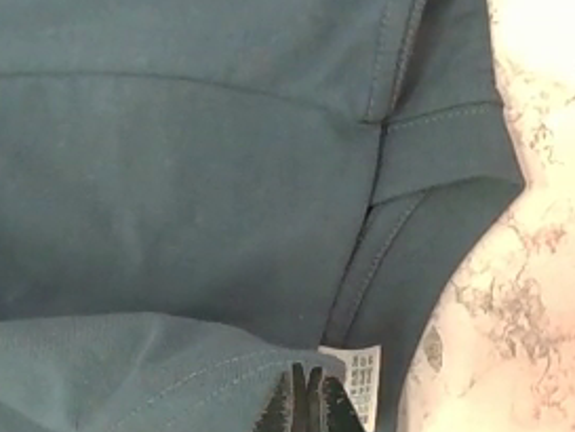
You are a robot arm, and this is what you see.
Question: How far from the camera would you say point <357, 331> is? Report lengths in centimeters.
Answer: About 25.0 cm.

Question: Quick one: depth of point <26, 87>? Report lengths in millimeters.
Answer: Point <26, 87> sits about 264 mm away.

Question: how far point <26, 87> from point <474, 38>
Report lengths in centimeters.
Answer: roughly 14.1 cm

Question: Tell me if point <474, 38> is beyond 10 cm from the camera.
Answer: Yes.

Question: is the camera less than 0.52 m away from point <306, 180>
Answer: Yes.

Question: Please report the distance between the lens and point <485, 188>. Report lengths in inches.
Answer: I'd say 10.0 in.

